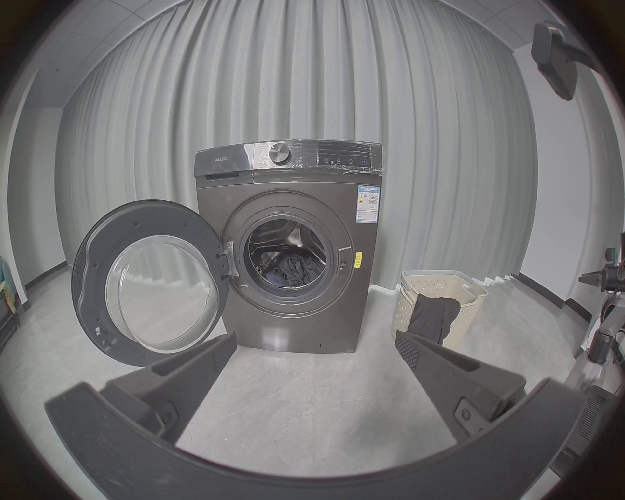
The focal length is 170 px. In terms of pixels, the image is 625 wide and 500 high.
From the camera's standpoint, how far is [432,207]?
39.08 inches

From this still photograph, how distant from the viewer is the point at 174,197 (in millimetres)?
957

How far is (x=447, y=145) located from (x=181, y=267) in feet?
6.96

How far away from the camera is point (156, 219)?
1.011ft

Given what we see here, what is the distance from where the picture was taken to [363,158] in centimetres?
42.9

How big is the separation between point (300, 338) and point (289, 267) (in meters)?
0.31

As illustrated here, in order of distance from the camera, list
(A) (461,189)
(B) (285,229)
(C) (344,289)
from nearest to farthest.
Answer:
(C) (344,289)
(B) (285,229)
(A) (461,189)

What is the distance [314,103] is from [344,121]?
0.21m

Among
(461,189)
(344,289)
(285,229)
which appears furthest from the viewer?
(461,189)

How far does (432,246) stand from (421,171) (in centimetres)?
54.4

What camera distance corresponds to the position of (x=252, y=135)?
0.88 m

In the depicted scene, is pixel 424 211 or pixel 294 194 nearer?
pixel 294 194

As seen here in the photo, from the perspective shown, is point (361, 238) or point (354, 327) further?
point (354, 327)

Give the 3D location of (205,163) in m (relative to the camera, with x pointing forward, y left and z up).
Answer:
(0.443, 0.337, 0.269)

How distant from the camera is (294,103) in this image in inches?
32.38

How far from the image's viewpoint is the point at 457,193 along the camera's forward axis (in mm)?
953

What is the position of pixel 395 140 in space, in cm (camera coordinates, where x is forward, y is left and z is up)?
(89.1, -52.7, 69.0)

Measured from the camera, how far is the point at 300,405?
0.48 metres

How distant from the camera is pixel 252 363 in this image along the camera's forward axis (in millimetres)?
641

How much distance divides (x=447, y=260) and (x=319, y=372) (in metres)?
1.25

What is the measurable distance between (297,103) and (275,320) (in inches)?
45.94

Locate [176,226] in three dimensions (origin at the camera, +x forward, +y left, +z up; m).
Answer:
(0.358, 0.346, 0.059)
